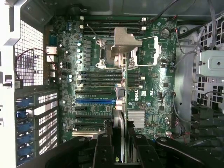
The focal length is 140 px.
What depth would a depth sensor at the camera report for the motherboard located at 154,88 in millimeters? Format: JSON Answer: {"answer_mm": 337}
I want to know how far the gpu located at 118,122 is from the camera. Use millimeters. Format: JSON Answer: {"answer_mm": 144}
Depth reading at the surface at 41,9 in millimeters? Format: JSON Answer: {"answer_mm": 245}
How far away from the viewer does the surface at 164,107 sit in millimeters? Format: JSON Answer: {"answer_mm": 339}
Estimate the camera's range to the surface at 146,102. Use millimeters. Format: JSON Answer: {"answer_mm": 339}
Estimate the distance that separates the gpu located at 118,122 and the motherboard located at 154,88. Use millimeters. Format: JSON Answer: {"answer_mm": 219}
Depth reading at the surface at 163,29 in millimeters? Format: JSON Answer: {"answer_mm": 325}
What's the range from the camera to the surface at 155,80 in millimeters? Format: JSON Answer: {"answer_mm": 336}
